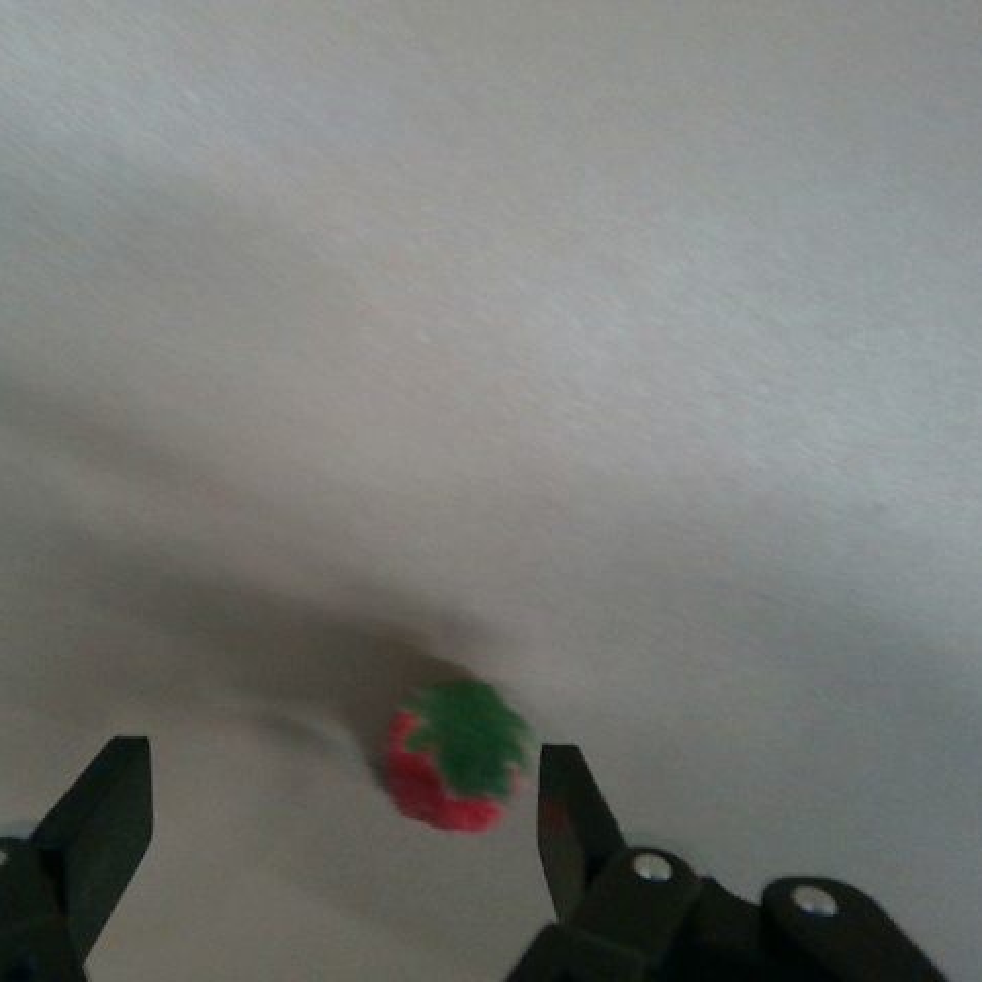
Tell me if the tool tip is pointed at the strawberry with no more than 5 cm of miss.
Options: No | Yes
Yes

Tell me the distance from the camera to the strawberry.
Options: 16.5 cm | 7.7 cm | 35.5 cm | 76.3 cm
16.5 cm

